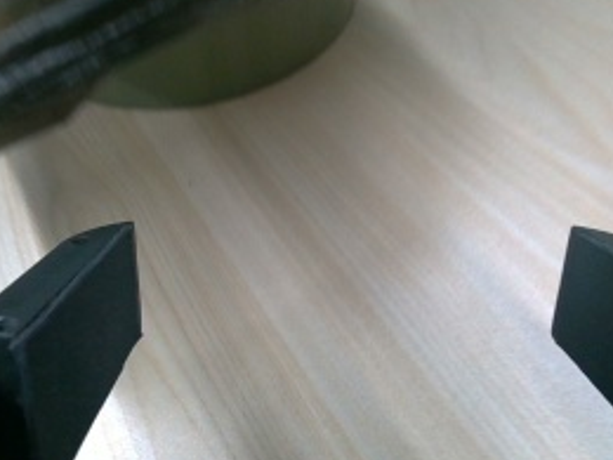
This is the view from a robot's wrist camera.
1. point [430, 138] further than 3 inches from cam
Yes
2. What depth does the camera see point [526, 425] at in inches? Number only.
5.4
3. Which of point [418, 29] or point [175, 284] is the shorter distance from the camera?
point [175, 284]
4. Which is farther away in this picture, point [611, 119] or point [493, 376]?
point [611, 119]
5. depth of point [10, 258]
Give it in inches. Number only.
6.6
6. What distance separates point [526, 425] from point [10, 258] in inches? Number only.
6.5
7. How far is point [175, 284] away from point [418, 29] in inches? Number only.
6.0
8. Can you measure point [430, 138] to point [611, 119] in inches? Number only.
2.7
